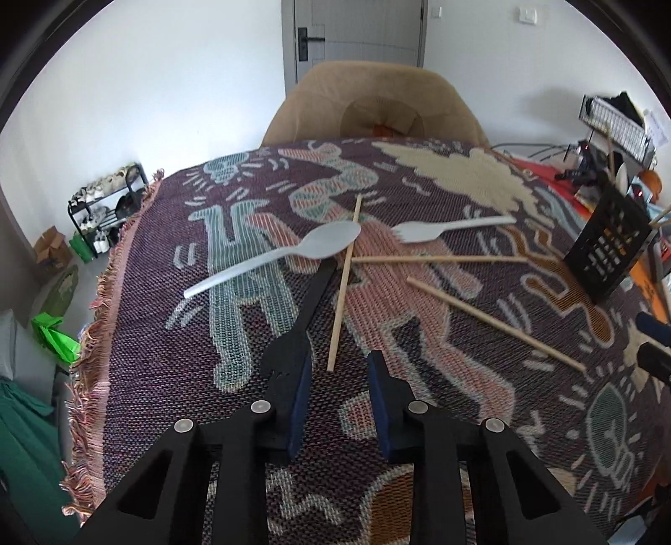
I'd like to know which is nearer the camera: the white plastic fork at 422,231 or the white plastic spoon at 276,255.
the white plastic spoon
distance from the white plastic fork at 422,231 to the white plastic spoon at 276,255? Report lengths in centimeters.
13.7 cm
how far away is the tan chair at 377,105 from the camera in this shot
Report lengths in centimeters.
51.5 cm
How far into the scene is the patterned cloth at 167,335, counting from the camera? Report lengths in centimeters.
16.3 cm
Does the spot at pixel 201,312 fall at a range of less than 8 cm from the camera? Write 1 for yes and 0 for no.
0
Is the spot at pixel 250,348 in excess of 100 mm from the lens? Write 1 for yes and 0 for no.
1
